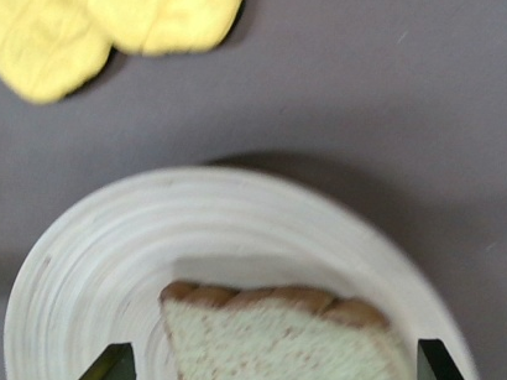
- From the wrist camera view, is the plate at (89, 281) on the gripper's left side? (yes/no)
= Yes
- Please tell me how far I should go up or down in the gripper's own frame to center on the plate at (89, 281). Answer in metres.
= 0.022 down
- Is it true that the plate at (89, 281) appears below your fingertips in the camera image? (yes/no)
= No
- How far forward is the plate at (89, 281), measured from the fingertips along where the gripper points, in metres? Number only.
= 0.134
